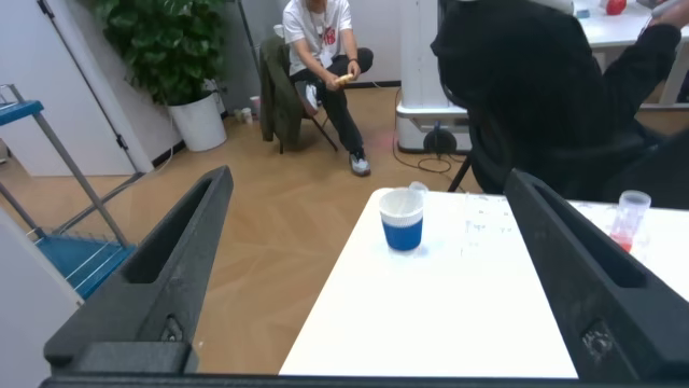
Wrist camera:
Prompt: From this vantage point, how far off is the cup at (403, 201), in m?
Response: 0.590 meters

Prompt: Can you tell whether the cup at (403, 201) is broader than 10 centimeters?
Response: Nope

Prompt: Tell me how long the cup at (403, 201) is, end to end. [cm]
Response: 10.3 centimeters

